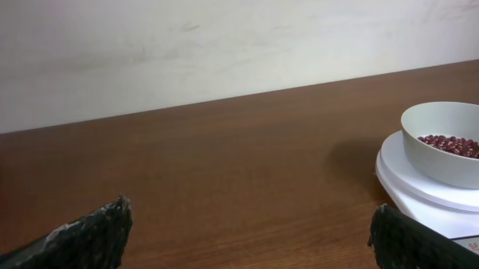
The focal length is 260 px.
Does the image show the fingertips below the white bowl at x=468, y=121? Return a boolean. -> true
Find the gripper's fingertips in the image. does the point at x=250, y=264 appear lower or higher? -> lower
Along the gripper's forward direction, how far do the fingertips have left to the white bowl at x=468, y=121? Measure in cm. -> about 21 centimetres
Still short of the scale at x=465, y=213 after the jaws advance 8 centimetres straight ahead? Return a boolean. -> true
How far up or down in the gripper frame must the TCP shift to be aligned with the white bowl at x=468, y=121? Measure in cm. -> down 6 centimetres
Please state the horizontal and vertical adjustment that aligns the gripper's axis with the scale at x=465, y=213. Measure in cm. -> right 21 centimetres, down 12 centimetres
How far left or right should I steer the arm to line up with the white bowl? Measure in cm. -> right 26 centimetres
